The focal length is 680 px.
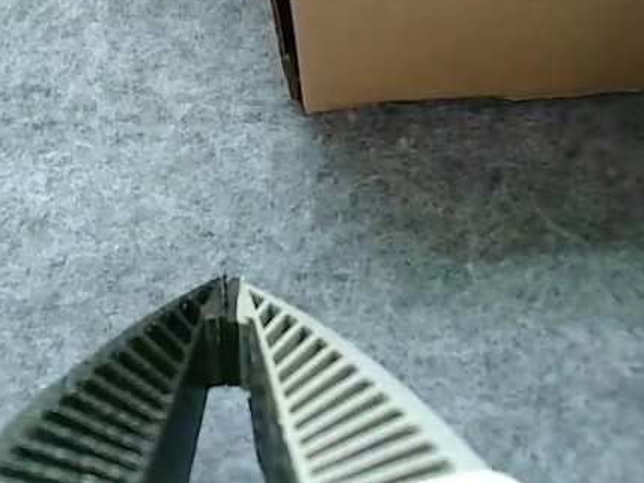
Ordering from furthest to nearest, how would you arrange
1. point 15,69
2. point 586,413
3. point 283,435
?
1. point 15,69
2. point 586,413
3. point 283,435

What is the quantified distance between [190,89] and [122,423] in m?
0.093

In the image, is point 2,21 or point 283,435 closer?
point 283,435

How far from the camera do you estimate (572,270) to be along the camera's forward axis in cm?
14.6

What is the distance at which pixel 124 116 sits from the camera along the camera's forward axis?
15.8cm

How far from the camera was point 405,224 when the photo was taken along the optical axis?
149 mm

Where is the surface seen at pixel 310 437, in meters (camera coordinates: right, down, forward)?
(-0.002, 0.025, 0.091)

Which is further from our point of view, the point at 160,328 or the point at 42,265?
the point at 42,265

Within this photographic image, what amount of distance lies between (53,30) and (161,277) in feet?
0.240

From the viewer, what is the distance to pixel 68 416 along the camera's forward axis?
0.294 feet

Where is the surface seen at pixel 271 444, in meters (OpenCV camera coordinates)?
(-0.007, 0.029, 0.100)

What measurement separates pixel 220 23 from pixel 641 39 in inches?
3.65

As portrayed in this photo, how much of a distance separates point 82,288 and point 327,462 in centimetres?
8.0

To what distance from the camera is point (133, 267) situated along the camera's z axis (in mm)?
146

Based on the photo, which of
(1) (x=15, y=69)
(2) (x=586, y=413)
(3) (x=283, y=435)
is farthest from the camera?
(1) (x=15, y=69)

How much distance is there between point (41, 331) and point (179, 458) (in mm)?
59

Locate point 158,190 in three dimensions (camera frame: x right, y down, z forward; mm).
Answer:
(-37, -11, 152)

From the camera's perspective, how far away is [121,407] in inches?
3.68

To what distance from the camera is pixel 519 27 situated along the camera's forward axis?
12.7 centimetres

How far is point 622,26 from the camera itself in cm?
12.9

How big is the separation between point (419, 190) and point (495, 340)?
0.113 ft

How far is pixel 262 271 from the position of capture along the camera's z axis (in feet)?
0.478

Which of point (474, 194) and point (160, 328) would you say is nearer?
point (160, 328)
